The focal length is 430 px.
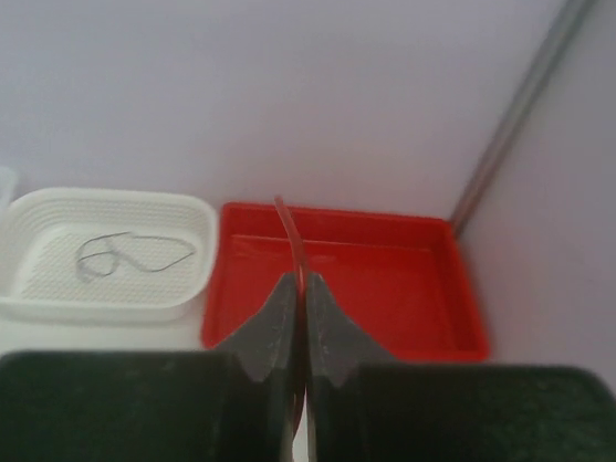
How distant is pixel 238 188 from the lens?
0.801m

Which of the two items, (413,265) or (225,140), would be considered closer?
(225,140)

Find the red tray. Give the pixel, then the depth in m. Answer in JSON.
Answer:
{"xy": [389, 282], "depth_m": 0.815}

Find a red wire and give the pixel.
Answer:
(291, 231)

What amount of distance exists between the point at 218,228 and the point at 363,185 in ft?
0.893

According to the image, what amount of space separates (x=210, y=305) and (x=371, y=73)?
0.421 m

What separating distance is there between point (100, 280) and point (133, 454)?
792 millimetres

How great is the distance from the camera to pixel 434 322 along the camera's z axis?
76.7 cm

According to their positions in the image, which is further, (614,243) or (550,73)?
(550,73)

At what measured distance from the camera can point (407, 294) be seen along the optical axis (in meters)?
0.802

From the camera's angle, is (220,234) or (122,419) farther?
(220,234)

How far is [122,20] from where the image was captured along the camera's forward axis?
0.581m

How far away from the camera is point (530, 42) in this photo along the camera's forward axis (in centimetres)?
59.6

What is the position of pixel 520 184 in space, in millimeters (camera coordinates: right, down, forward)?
(321, -71, 653)

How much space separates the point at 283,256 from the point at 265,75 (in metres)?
0.338

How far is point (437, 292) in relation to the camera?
2.662 feet

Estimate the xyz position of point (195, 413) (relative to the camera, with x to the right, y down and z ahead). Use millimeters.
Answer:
(-8, 13, 31)

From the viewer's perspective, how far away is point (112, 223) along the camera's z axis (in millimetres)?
809

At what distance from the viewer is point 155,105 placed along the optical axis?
676 millimetres
